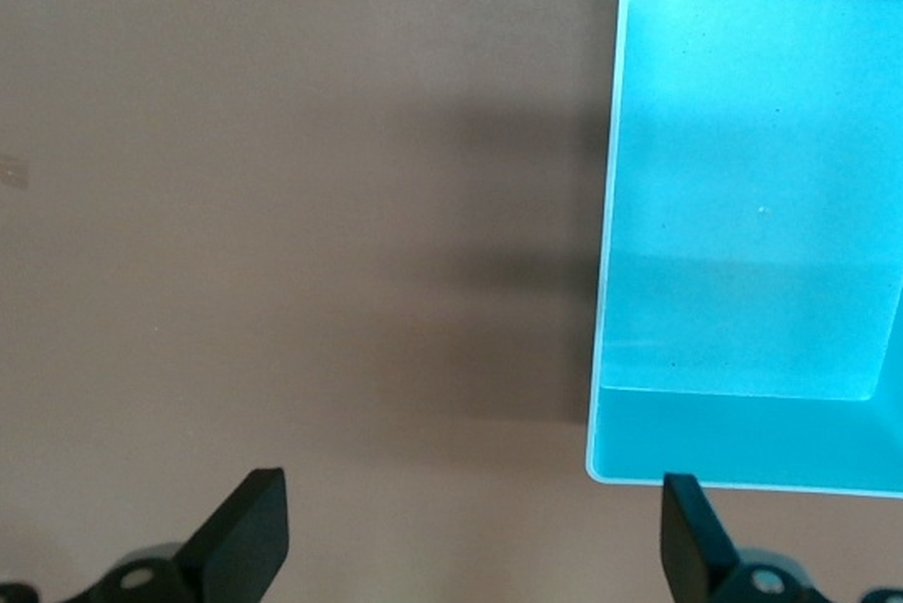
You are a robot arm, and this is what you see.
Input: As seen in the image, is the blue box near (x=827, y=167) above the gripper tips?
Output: Yes.
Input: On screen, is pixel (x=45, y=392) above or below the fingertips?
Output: Pixel (x=45, y=392) appears above the fingertips in the photo.
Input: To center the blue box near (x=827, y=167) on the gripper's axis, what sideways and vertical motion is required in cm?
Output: Lining up the fingers on the blue box means moving them 22.5 cm to the right and 8.9 cm up.
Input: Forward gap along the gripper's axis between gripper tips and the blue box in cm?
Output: Depth-wise, along the approach, the blue box lies in front of the fingers by 28.7 cm.
